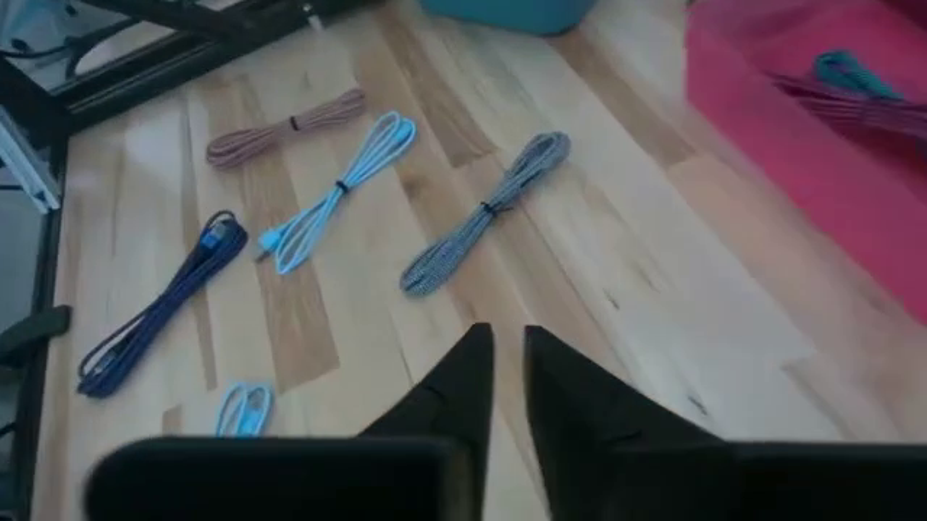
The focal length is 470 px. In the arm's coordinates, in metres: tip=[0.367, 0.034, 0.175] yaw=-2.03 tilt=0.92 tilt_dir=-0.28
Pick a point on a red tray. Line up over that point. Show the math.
Red tray: at (850, 178)
Spot straight below the gripper: (559, 460)
Error right in the picture ≈ 0.168 m
Error up in the picture ≈ 0.124 m
Picture right, in the arm's axes = (cos(yaw), sin(yaw)) = (cos(-2.03), sin(-2.03)) = (-0.443, -0.896)
Picture up, in the arm's axes = (-sin(yaw), cos(yaw)) = (0.896, -0.443)
Move = error right · picture right + error up · picture up = 0.168 · (-0.443, -0.896) + 0.124 · (0.896, -0.443) = (0.037, -0.205) m
Target = tip + move = (0.367, 0.034) + (0.037, -0.205) = (0.404, -0.171) m
Distance to move = √(0.037² + (-0.205)²) = 0.208 m
Lined up to begin with (within 0.02 m)? 0.208 ≥ 0.02, so no
